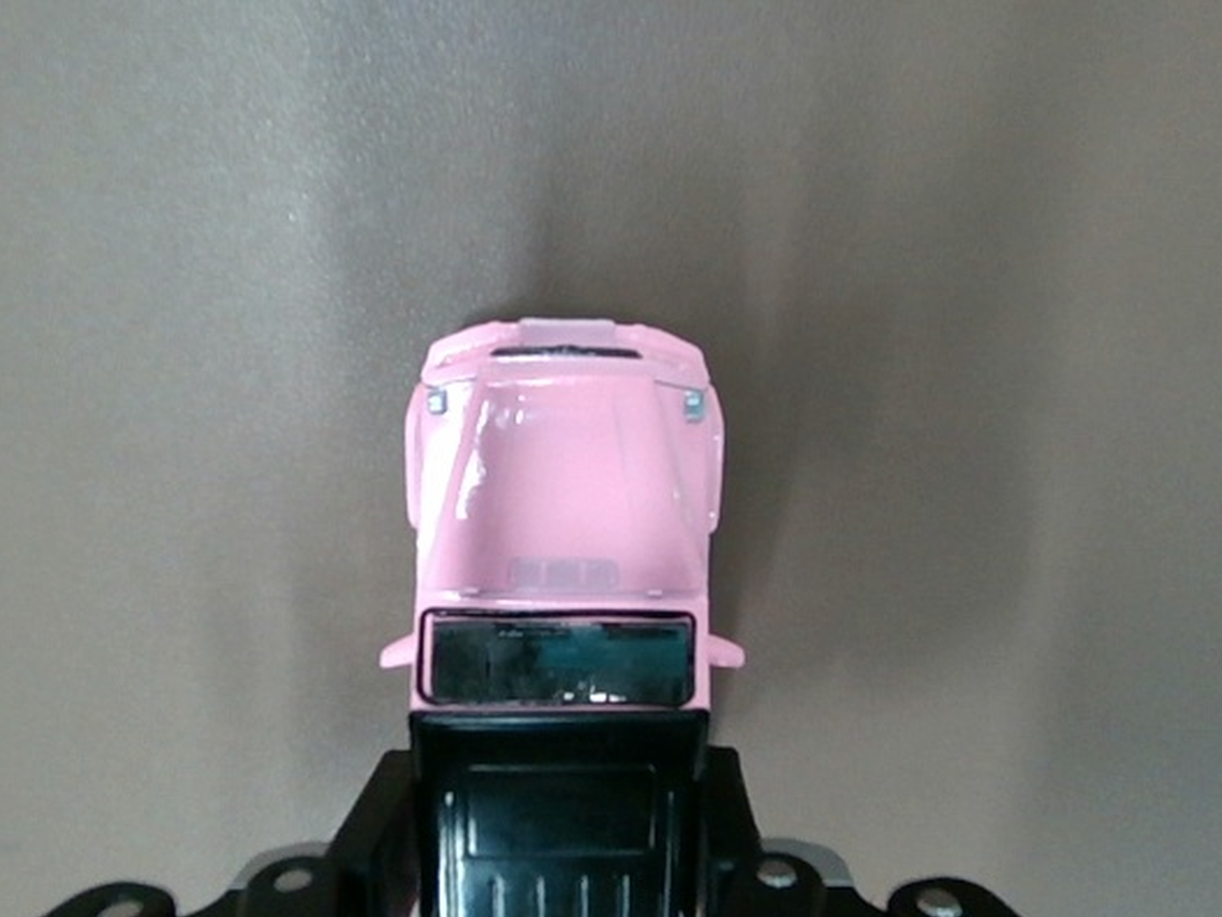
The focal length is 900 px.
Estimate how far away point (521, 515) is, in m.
0.132
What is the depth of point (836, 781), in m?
0.187
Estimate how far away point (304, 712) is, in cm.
17.4
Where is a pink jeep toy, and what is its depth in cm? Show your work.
Pixel: (563, 438)
Edge pixels: (559, 320), (562, 707)
Span in pixels = sqrt((562 - 559)^2 + (707 - 320)^2) = 387 px
Physical span: about 5.8 cm
Distance = focal length * physical span / span in pixels = 900 * 5.8 / 387 = 13.5 cm
